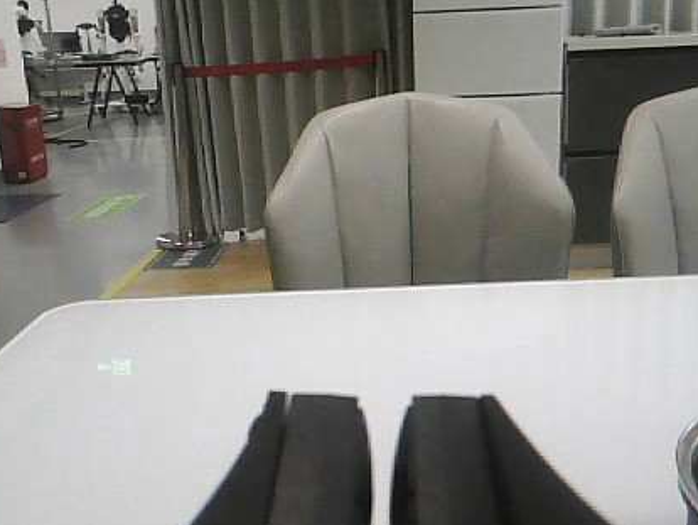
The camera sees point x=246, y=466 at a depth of 10 cm.
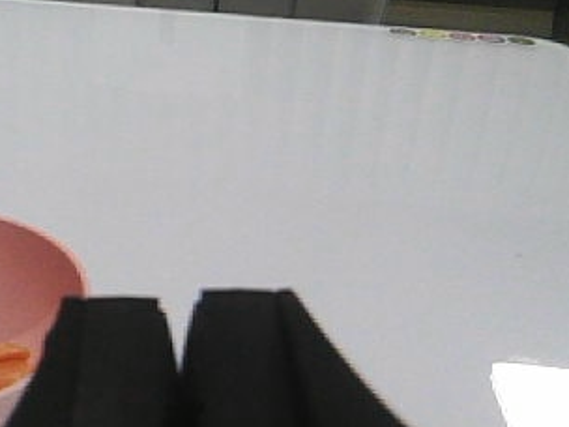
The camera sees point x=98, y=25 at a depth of 83 cm.
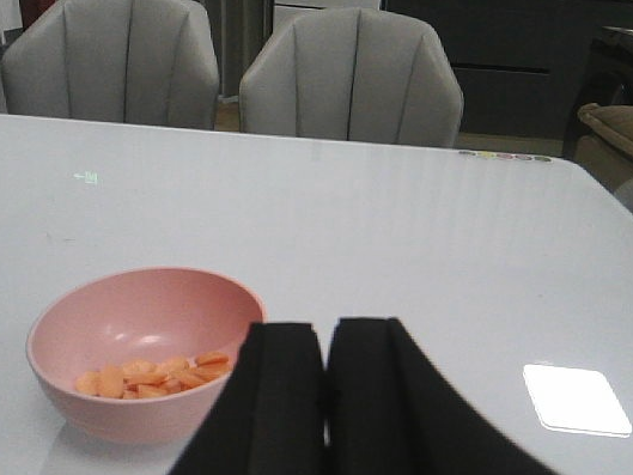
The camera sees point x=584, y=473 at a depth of 36 cm.
